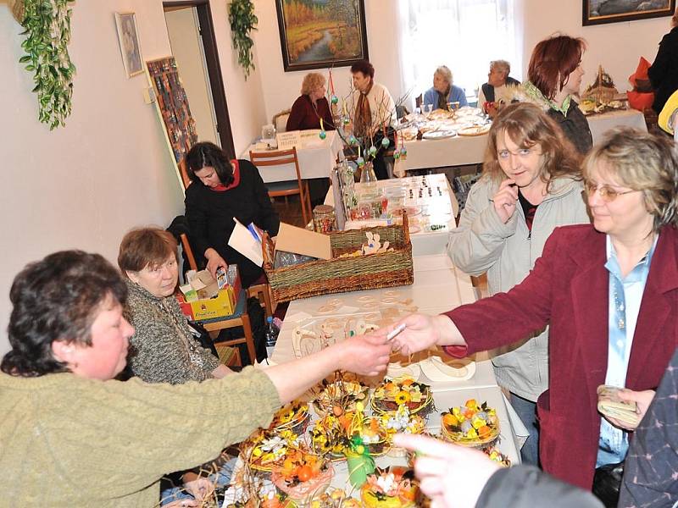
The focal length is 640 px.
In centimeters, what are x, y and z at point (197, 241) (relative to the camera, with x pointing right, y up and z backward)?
(-91, 8, -408)

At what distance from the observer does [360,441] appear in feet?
6.02

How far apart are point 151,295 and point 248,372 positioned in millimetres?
1067

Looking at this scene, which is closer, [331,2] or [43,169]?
[43,169]

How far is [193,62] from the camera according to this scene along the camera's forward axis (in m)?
6.28

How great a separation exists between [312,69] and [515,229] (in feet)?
21.7

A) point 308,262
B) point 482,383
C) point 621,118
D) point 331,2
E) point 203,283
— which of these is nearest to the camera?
point 482,383

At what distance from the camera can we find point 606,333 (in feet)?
5.42

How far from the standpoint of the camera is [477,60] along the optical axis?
832cm

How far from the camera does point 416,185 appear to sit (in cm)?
472

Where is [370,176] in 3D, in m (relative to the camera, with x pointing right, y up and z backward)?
(0.23, 0.56, -4.59)

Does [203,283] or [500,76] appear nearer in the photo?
[203,283]

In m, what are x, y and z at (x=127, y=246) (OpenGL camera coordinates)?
(-0.79, 0.03, -2.39)

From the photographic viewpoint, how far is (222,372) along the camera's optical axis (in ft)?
8.66

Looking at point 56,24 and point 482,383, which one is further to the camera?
point 56,24

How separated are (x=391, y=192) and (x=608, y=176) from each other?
3004mm

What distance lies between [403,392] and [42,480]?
3.72 ft

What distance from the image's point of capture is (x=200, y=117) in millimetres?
6418

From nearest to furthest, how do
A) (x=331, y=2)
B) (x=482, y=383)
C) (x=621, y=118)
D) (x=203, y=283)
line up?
(x=482, y=383), (x=203, y=283), (x=621, y=118), (x=331, y=2)

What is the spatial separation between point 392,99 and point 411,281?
5811 mm

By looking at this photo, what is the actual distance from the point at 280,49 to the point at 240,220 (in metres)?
4.95

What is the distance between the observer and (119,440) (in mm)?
1233

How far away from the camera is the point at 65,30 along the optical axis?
3170mm
